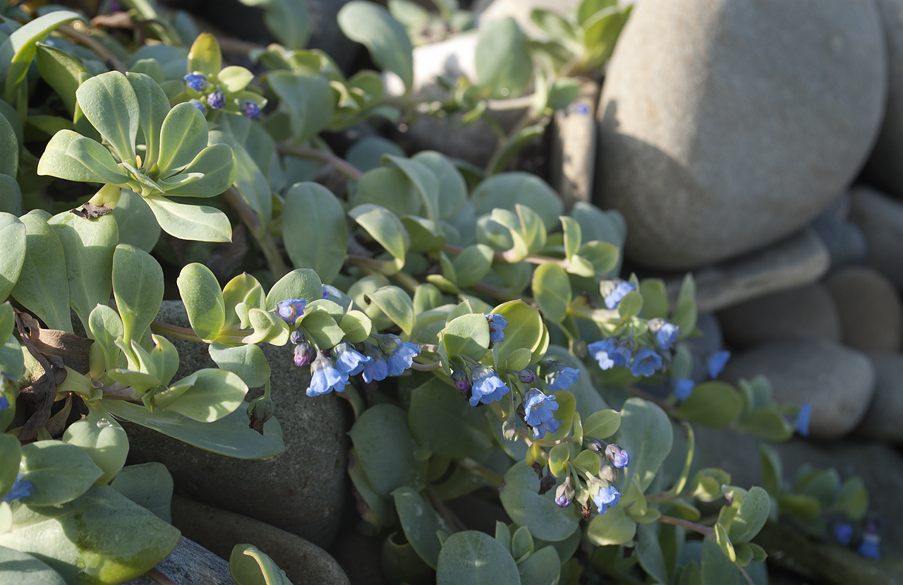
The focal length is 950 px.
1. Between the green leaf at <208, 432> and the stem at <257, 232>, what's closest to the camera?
green leaf
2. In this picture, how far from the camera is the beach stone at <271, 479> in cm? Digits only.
21.5
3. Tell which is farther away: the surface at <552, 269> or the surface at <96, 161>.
surface at <552, 269>
